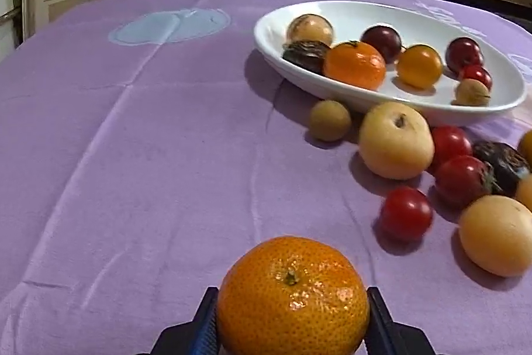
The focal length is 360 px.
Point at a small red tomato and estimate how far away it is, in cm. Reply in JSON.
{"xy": [407, 211], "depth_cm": 16.5}
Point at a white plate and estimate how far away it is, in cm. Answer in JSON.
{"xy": [349, 19], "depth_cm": 37.6}
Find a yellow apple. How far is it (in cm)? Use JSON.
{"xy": [394, 142], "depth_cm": 18.8}
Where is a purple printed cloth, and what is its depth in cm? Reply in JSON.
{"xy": [69, 211], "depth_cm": 18.0}
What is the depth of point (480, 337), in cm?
14.1
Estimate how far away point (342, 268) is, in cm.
10.4
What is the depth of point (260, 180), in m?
0.205
